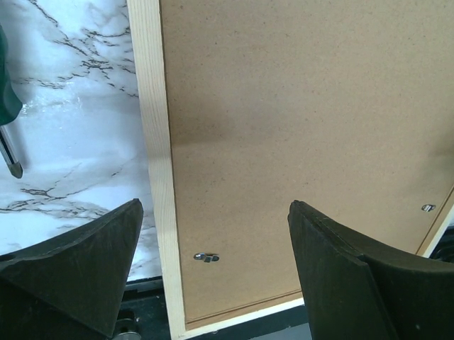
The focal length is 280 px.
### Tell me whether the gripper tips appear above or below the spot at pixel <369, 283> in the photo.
above

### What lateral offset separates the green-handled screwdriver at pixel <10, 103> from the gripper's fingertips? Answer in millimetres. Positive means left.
101

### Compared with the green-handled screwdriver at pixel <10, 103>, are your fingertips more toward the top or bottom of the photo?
bottom

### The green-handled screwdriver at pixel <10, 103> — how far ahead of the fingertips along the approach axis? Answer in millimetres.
32

